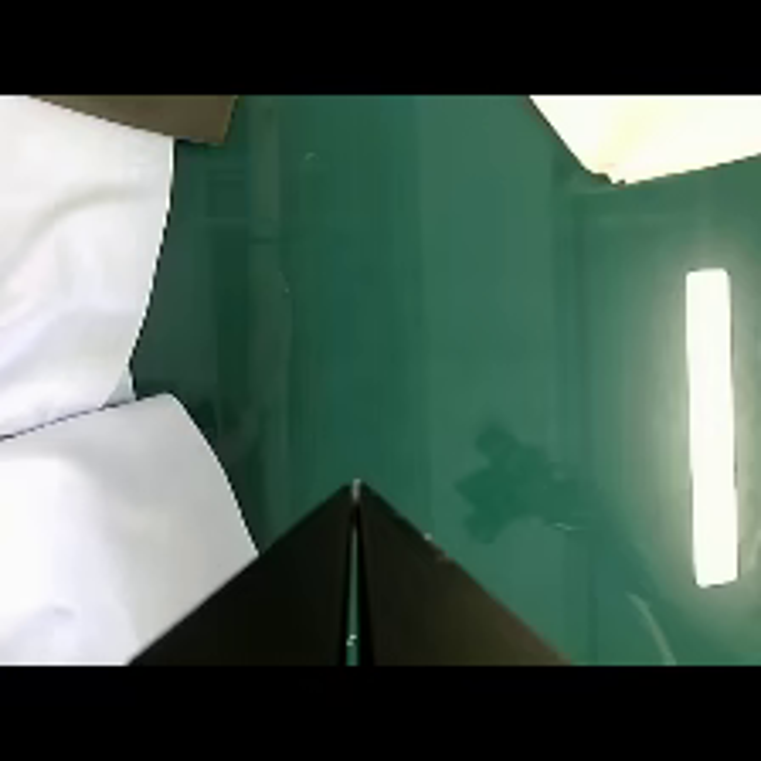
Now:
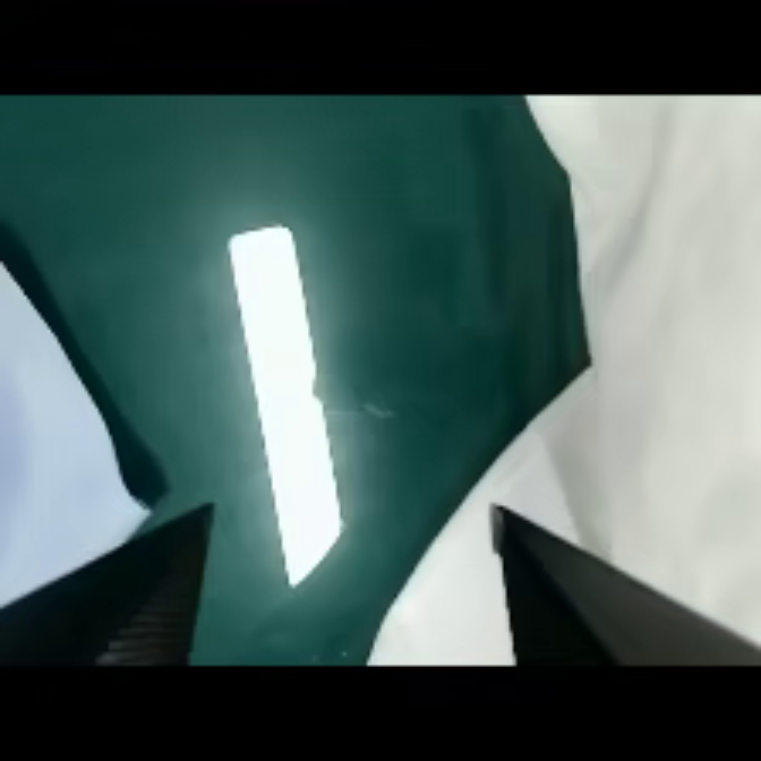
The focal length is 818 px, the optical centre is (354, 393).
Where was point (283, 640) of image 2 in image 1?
out of view
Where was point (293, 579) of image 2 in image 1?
out of view
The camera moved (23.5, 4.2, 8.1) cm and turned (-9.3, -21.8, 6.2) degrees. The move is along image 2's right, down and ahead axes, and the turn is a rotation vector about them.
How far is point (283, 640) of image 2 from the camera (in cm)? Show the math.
Same point in image 1: out of view, so can't triangulate
Depth ≈ 36.1 cm
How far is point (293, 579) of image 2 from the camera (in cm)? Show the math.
Same point in image 1: out of view, so can't triangulate
Depth ≈ 35.7 cm
